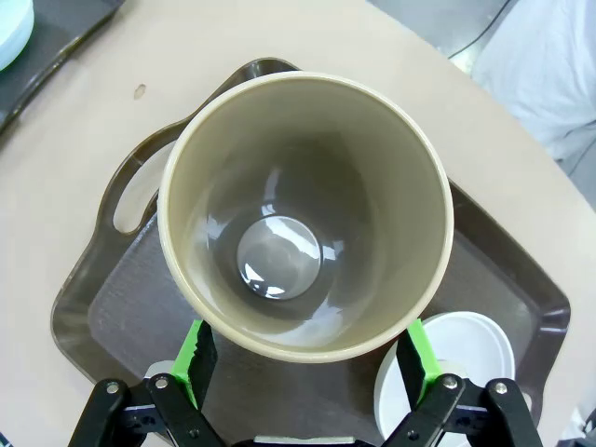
Question: What's the depth of the spot at pixel (576, 300) in this frame? Tell me briefly.
Answer: I'd say 11.2 inches.

Question: Is the spot at pixel (125, 194) or is the spot at pixel (383, 317) the farther one from the camera? Tell me briefly.
Answer: The spot at pixel (125, 194) lies farther out.

Question: What's the camera depth reading for the spot at pixel (70, 123)? Tell me briefly.
Answer: Maybe 9.8 inches.

